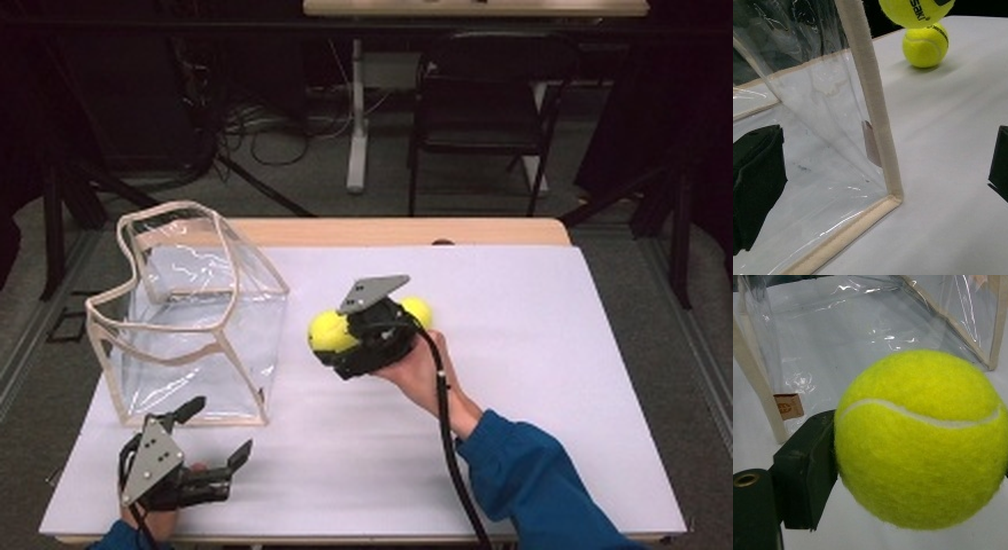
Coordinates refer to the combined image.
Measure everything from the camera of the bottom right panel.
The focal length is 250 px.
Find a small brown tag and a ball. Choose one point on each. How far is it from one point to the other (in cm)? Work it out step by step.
Small brown tag: at (788, 406), depth ≈ 19.6 cm
Ball: at (921, 439), depth ≈ 6.9 cm
Offset across the image ≈ 9.3 cm
Depth offset = 19.6 - 6.9 = 12.7 cm
Total distance = sqrt(offset across the image^2 + depth offset^2) = sqrt(9.3^2 + 12.7^2) = 15.7 cm
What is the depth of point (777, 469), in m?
0.066
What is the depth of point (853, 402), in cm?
7.8
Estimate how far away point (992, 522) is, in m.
0.200
